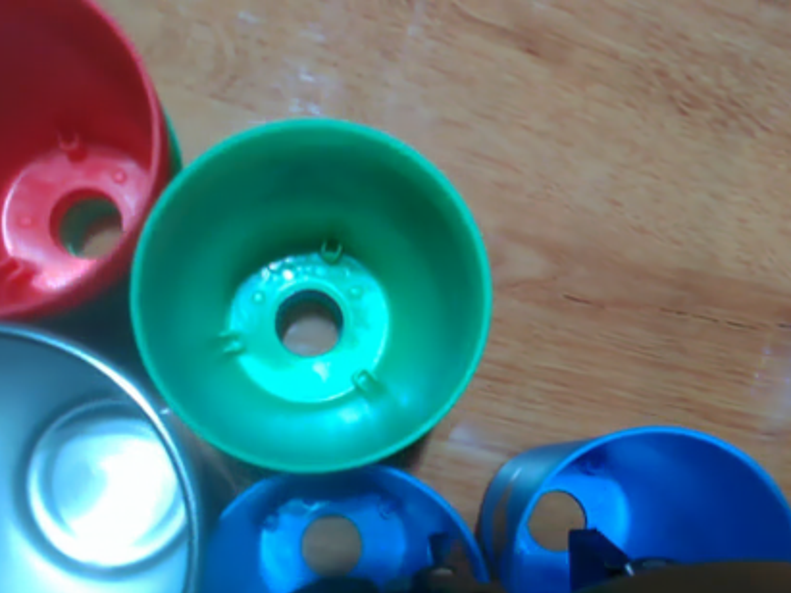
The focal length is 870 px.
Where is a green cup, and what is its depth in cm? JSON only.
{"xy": [312, 230], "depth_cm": 26.2}
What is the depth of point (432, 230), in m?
0.212
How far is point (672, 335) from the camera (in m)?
0.321
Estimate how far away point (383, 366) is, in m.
0.276
